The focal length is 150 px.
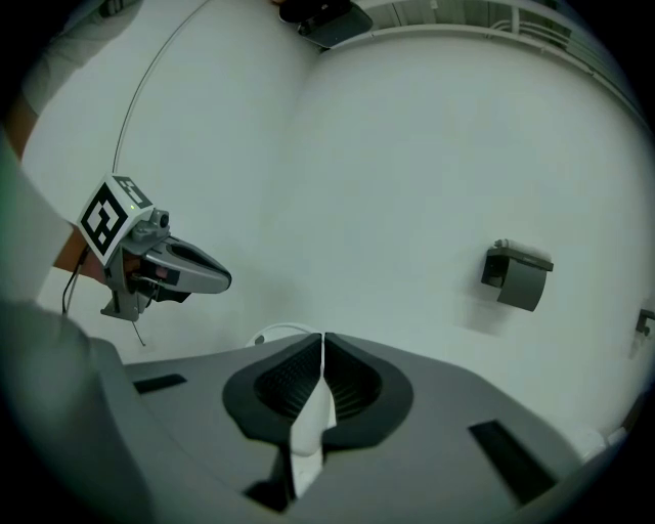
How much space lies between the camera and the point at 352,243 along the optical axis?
55.6cm

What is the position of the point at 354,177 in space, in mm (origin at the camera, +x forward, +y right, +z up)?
(557, 109, 324)

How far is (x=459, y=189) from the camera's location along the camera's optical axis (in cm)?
36.4

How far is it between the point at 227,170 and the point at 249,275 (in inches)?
24.02

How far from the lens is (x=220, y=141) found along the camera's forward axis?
1.785 ft

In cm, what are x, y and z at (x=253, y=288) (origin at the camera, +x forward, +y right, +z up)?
(88.4, -45.0, -17.2)

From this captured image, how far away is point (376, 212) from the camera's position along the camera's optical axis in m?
0.511

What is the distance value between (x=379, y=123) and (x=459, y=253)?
592mm

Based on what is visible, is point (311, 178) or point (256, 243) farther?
point (256, 243)

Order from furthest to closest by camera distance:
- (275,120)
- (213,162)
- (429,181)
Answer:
(275,120)
(213,162)
(429,181)

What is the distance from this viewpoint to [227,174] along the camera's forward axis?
0.636 metres

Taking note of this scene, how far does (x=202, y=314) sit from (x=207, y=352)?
0.866 feet

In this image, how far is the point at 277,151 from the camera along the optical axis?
0.836 m

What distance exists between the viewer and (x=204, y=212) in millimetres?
592

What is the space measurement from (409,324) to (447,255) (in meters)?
0.245

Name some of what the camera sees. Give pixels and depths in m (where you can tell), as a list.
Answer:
- dark paper holder [517, 273]
- white wall [409, 155]: 0.444 m

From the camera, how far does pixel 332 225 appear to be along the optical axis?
0.604 meters

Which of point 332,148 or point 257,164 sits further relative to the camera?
point 257,164
